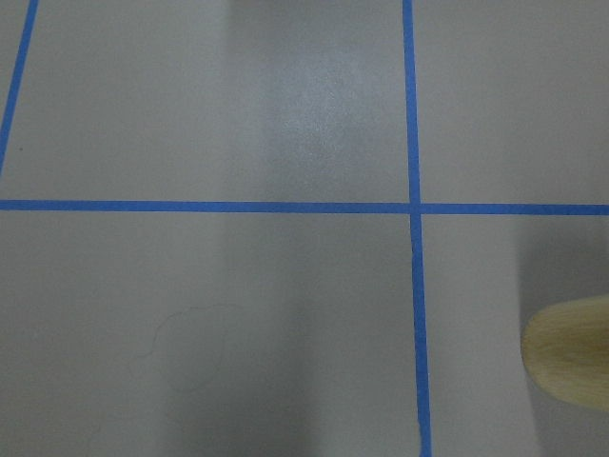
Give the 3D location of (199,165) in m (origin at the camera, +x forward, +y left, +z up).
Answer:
(0.414, 0.100, 0.058)

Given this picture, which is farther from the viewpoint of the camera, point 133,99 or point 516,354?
point 133,99

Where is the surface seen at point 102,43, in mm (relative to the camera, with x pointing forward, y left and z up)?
(452, 209, 189)

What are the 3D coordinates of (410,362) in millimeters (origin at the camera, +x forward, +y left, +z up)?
(365, -87, -112)

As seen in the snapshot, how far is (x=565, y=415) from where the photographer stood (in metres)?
0.35

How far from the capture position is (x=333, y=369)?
36.5 centimetres

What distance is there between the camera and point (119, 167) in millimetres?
416

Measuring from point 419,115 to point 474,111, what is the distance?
0.172 ft

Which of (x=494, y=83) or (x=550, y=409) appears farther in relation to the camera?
(x=494, y=83)

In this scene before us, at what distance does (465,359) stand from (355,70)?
28.5cm

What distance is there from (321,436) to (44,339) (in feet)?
0.82

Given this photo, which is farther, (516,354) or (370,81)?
(370,81)

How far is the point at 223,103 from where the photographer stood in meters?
0.43

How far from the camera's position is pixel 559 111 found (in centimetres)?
41.6

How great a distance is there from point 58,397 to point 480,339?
0.35 m

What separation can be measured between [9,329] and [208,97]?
0.903 ft

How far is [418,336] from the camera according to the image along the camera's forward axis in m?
0.37

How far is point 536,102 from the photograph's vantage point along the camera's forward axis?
0.42m

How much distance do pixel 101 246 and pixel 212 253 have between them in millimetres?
102

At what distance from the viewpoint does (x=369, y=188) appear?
0.40m

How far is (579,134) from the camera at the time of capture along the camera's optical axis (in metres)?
0.41
